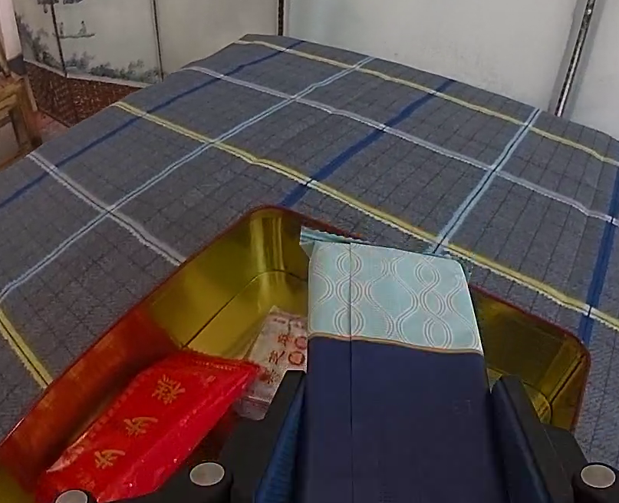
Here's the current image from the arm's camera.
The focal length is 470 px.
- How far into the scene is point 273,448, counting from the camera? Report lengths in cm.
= 8.5
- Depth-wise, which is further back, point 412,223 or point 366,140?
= point 366,140
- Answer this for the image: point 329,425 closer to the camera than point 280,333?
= Yes.
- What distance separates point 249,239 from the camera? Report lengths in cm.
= 24.3
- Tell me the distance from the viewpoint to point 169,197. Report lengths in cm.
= 33.1
